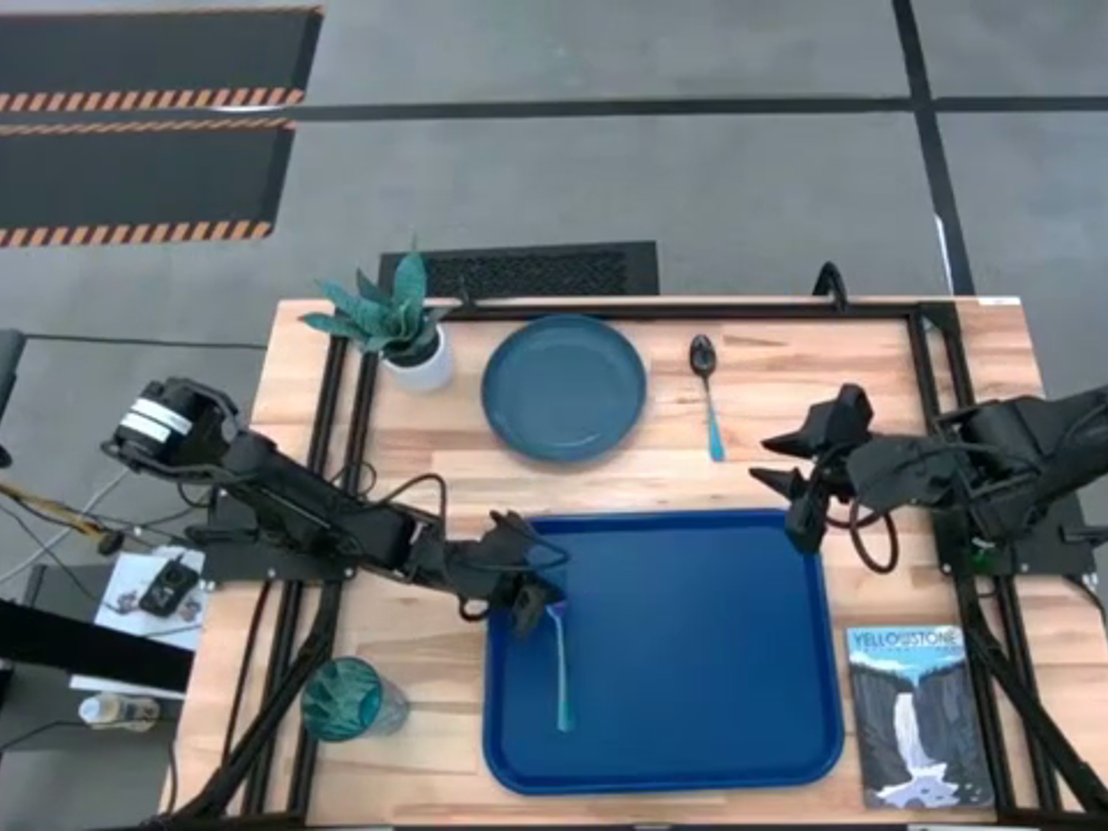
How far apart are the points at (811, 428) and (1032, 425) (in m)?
0.183
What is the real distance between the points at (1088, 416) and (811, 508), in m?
0.248
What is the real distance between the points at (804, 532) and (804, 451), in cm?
13.0
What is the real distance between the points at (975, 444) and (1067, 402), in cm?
9.2
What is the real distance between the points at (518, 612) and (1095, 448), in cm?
66.4
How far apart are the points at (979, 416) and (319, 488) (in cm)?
63.1
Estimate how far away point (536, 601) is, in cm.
83.9
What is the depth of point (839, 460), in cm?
64.8
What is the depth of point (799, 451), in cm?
78.2
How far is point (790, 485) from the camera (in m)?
0.706
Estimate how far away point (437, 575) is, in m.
0.795
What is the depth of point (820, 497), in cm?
71.0
